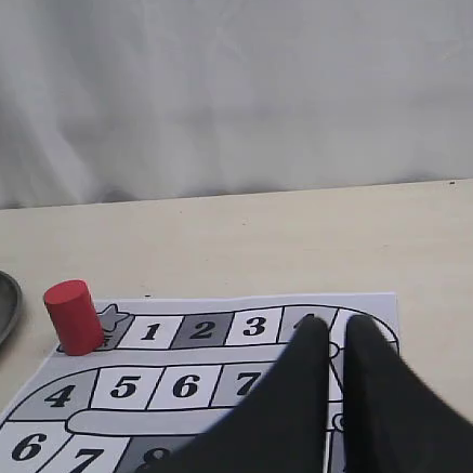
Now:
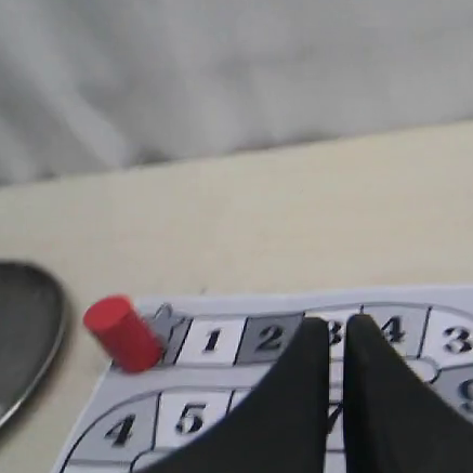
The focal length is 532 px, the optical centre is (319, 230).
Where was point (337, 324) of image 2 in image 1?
[260, 319]
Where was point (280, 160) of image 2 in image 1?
[229, 203]
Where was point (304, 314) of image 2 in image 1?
[234, 313]
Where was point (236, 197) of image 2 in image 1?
[186, 228]
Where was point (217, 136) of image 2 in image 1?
[174, 181]
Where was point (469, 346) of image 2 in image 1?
hidden
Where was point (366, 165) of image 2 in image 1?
[302, 210]
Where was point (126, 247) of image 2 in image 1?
[80, 262]
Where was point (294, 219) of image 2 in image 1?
[235, 246]
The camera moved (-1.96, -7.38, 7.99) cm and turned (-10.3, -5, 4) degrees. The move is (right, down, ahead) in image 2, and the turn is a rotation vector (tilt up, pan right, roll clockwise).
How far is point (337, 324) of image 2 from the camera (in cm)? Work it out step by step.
Match in image 1: (260, 319)
Lens distortion: small
Corrected for the turn = (260, 319) rotated by (10.3, 5, -4) degrees = (310, 225)
Parallax in y = 225 - 324 = -99 px
Pixels from centre = 225 - 230 = -5 px
Depth = (focal length * move down - pixels from centre * move ahead) / parallax = (532 * (-7.38) - (-5) * 7.99) / (-99) = (-3926.16 - (-39.95)) / (-99) = -3886.21 / (-99) = 39.3 cm
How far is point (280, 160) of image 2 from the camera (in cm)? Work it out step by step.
Match in image 1: (229, 203)
Lens distortion: small
Corrected for the turn = (229, 203) rotated by (10.3, 5, -4) degrees = (270, 111)
Parallax in y = 111 - 160 = -49 px
Pixels from centre = 111 - 230 = -119 px
Depth = (focal length * move down - pixels from centre * move ahead) / parallax = (532 * (-7.38) - (-119) * 7.99) / (-49) = (-3926.16 - (-950.81)) / (-49) = -2975.35 / (-49) = 60.7 cm
